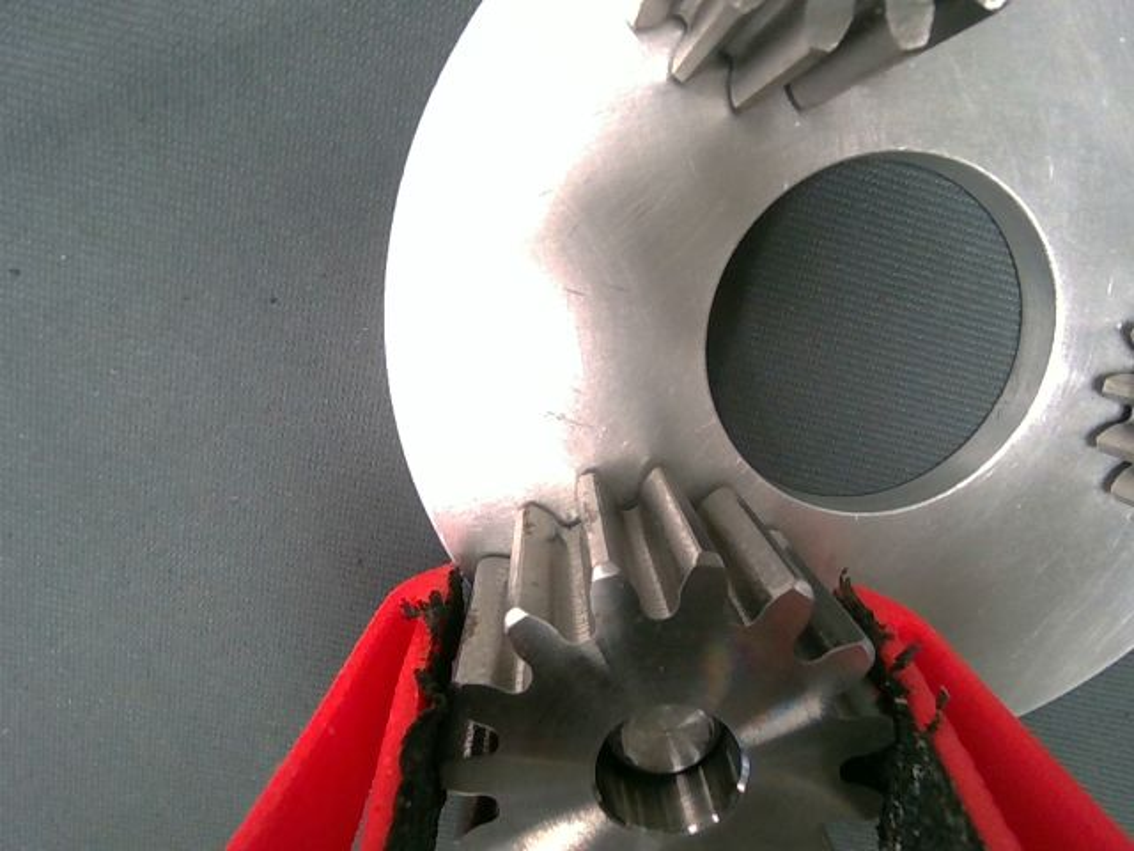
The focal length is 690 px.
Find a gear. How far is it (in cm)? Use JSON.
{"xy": [663, 692], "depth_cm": 7.2}
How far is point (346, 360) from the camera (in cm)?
10.2
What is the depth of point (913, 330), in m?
0.105
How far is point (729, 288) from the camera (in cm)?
10.1
